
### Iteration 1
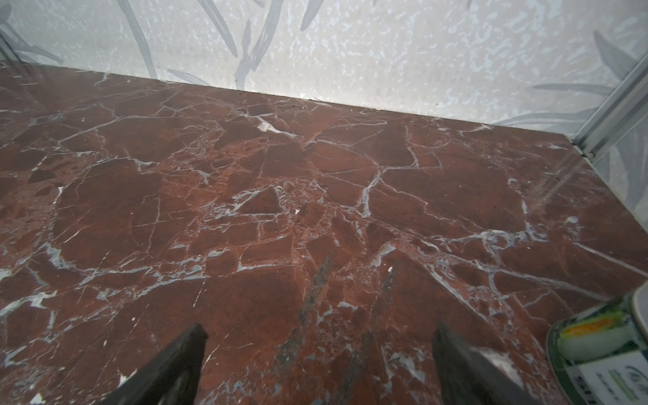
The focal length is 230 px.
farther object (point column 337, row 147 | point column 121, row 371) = point column 337, row 147
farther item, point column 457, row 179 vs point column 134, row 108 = point column 134, row 108

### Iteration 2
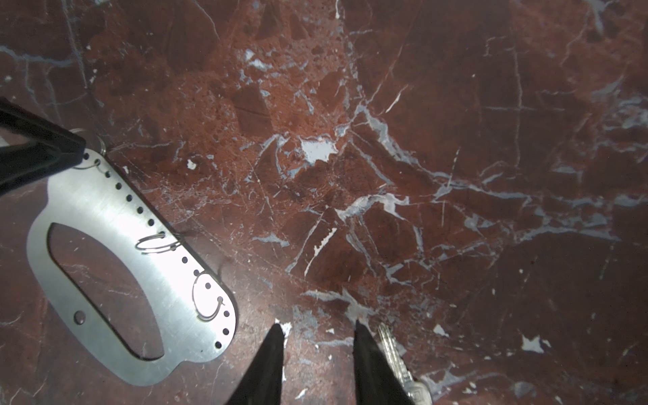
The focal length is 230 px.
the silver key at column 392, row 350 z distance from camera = 12.9 cm
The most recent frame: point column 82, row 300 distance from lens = 14.1 cm
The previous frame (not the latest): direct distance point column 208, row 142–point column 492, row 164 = 37.4 cm
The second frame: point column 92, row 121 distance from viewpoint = 14.6 cm
